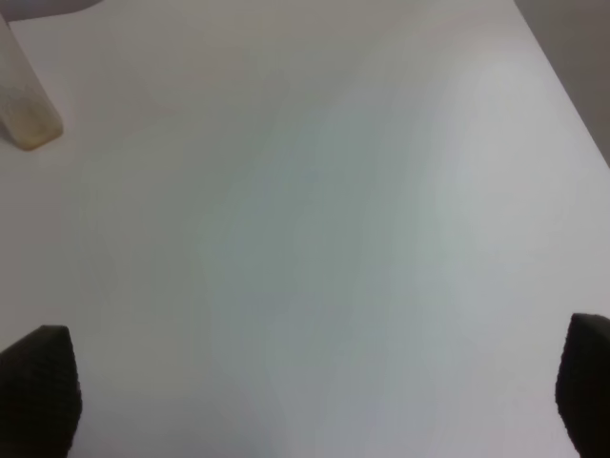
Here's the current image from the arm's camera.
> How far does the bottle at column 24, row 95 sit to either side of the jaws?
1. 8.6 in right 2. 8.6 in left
2
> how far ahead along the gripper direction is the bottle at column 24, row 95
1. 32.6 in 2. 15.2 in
2
